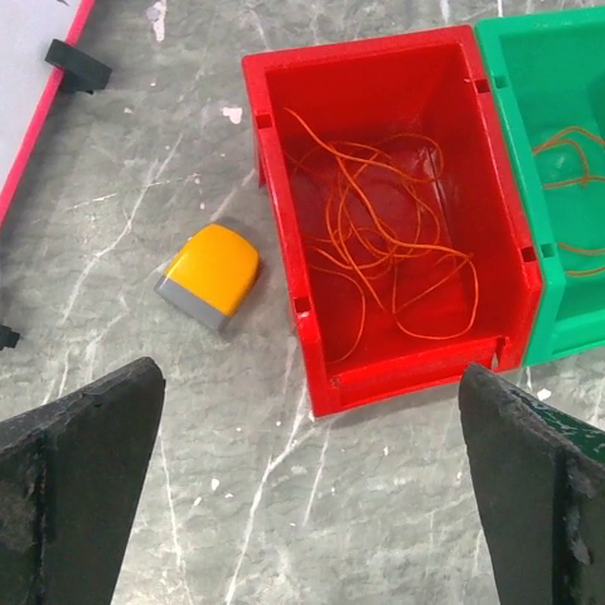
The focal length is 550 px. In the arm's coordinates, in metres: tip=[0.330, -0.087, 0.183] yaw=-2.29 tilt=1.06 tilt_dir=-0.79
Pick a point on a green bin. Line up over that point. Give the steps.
Green bin: at (594, 68)
Going straight down, the gripper lands at: (284, 385)
Offset right in the image ≈ 0.186 m
Offset up in the image ≈ 0.196 m
Image right, in the arm's axes = (cos(yaw), sin(yaw)) = (cos(-2.29), sin(-2.29)) = (-0.659, -0.752)
Image up, in the arm's axes = (-sin(yaw), cos(yaw)) = (0.752, -0.659)
Move = offset right · image right + offset up · image up = 0.186 · (-0.659, -0.752) + 0.196 · (0.752, -0.659) = (0.025, -0.269) m
Goal = tip + move = (0.330, -0.087) + (0.025, -0.269) = (0.355, -0.356) m
Distance to move = √(0.025² + (-0.269)²) = 0.270 m
Lined up before the move (within 0.02 m)? 0.270 ≥ 0.02, so no
